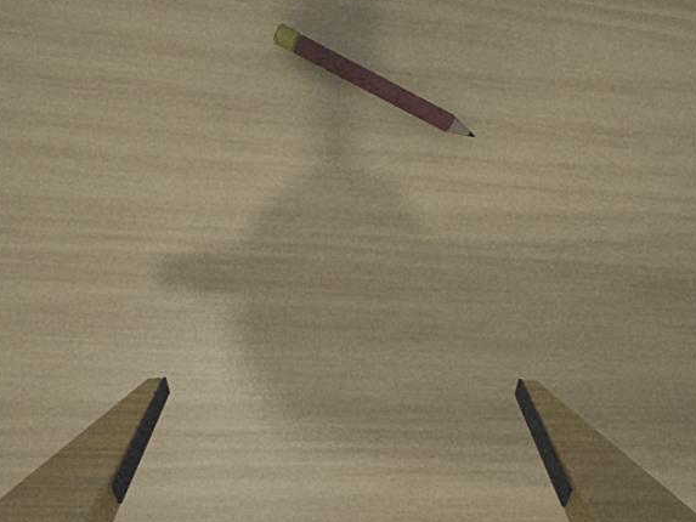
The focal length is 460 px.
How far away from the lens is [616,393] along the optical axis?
20.6 cm

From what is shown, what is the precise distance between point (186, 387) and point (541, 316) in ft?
0.486

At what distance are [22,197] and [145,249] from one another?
4.7cm

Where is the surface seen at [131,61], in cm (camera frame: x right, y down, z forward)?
(-8.1, -7.4, 17.0)

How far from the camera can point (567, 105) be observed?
0.195 metres

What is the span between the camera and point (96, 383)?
17.5cm

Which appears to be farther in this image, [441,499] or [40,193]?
[441,499]

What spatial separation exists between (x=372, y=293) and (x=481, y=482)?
9.4cm

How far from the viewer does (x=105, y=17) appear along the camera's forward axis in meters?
0.168

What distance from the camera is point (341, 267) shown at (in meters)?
0.186

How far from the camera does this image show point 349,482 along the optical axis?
19.1 centimetres

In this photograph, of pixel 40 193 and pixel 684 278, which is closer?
pixel 40 193

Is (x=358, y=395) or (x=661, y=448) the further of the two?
(x=661, y=448)

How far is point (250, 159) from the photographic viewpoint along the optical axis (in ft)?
0.585

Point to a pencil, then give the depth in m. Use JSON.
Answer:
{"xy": [368, 80], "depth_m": 0.176}

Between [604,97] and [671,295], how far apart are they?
91mm

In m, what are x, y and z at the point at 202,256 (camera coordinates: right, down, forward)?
(-0.056, -0.002, 0.178)

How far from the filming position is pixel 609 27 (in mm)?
196
